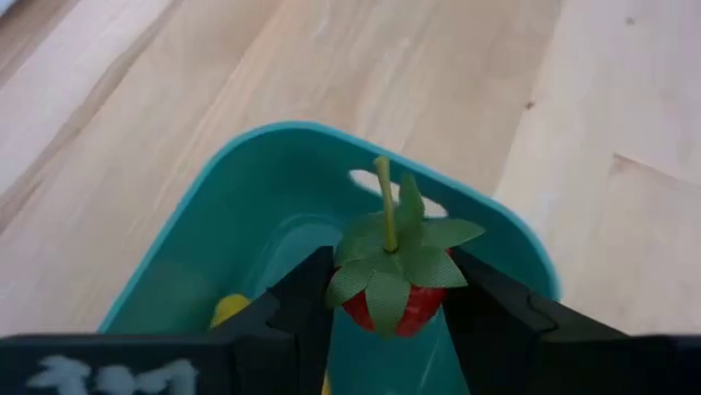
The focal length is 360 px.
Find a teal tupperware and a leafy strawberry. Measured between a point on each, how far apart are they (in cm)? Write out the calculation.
Teal tupperware: pixel (274, 198), depth ≈ 13.6 cm
Leafy strawberry: pixel (398, 270), depth ≈ 8.4 cm
Offset across the image ≈ 4.4 cm
Depth offset = 13.6 - 8.4 = 5.2 cm
Total distance = √(offset across the image² + depth offset²) = √(4.4² + 5.2²) = 6.8 cm
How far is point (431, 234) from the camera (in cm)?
8.6
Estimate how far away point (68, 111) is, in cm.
16.8
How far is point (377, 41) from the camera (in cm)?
18.6
